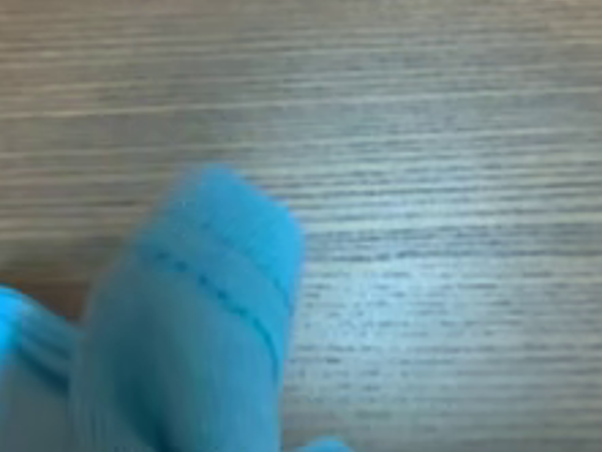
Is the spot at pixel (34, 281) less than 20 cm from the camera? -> No.
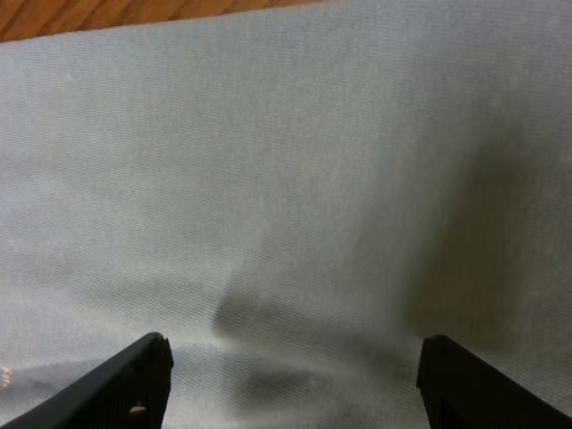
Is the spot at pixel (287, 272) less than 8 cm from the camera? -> No.
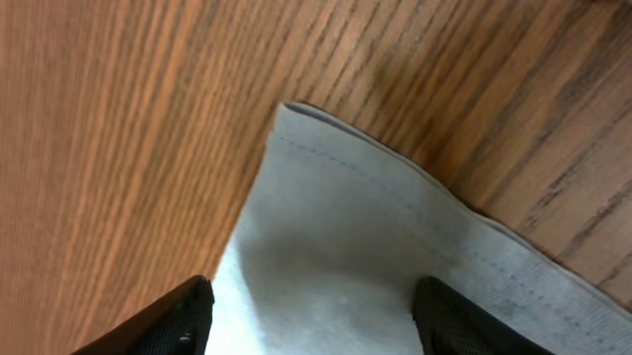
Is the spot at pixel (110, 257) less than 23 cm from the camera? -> Yes.
